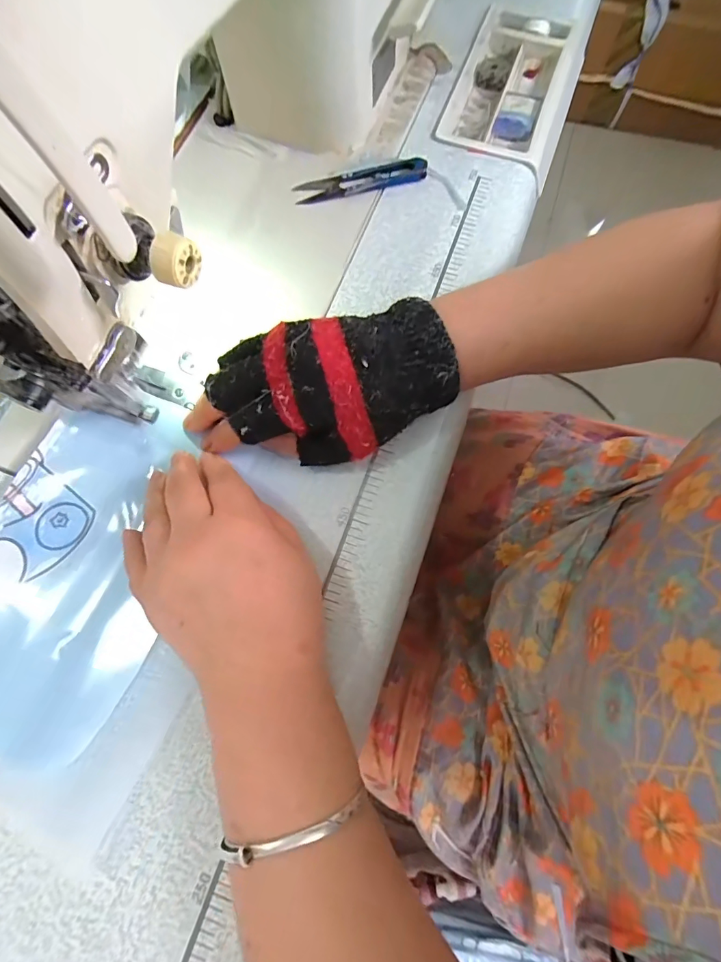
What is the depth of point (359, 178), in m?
0.342
